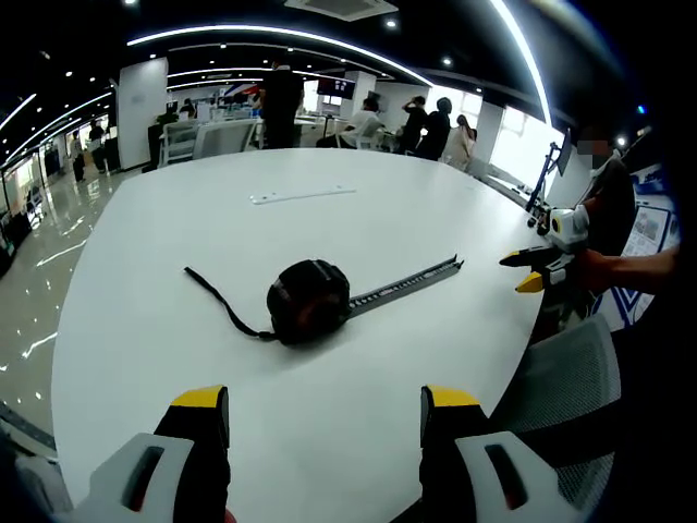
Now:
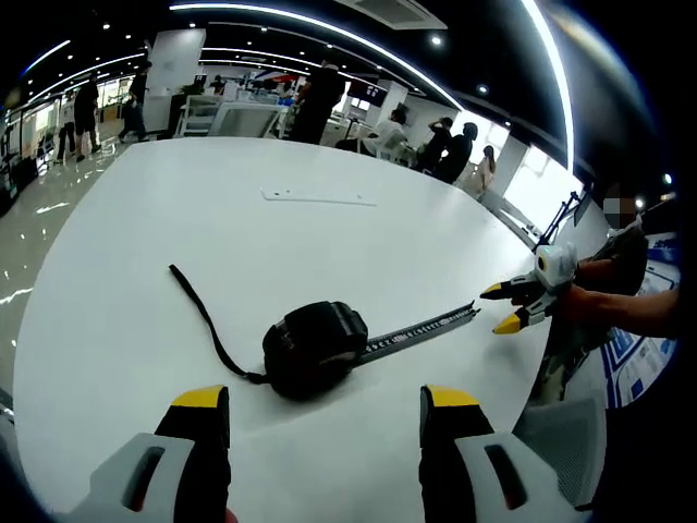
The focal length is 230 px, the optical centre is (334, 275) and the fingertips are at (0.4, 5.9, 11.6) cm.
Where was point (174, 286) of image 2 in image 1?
[191, 281]
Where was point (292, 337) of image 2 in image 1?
[287, 290]
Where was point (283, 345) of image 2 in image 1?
[282, 299]
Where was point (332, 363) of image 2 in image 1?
[323, 307]
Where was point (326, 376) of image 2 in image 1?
[321, 323]
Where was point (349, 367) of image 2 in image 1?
[342, 317]
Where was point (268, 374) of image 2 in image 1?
[275, 329]
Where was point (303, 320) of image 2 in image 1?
[294, 274]
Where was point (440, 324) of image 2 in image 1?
[424, 277]
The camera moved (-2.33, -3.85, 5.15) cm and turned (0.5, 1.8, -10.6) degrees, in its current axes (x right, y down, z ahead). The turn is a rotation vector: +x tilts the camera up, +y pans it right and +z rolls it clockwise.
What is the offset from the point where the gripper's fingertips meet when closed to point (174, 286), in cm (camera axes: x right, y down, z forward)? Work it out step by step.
In image 1: (191, 281)
Lens distortion: too large to triangulate
Depth by eye ≈ 22.5 cm
Right of the camera ≈ -18.8 cm
Down from the camera ≈ 1.2 cm
From the fingertips = (right, down, depth) - fingertips = (-18.8, 1.2, 22.5) - (0.4, 5.9, 11.6) = (-19.2, -4.7, 10.9) cm
Between the fingers? no
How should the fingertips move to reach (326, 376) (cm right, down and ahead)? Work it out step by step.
In image 1: (321, 323)
Lens distortion: too large to triangulate
Depth by eye ≈ 18.8 cm
Right of the camera ≈ -0.7 cm
Down from the camera ≈ 8.8 cm
From the fingertips = (right, down, depth) - fingertips = (-0.7, 8.8, 18.8) - (0.4, 5.9, 11.6) = (-1.1, 2.9, 7.2) cm
Between the fingers? no
